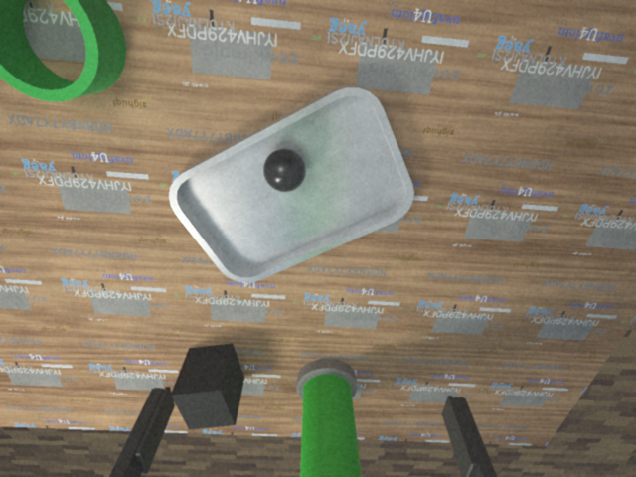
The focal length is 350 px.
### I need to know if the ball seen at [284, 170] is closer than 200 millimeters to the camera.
No

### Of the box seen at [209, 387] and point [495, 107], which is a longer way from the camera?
The box seen at [209, 387], by depth.

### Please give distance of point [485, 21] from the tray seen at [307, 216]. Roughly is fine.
That's roughly 24 centimeters.

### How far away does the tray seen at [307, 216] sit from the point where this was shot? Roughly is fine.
Somewhere near 40 centimeters.

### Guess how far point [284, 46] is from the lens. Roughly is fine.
Approximately 32 centimeters.

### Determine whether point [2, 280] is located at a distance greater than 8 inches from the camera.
Yes

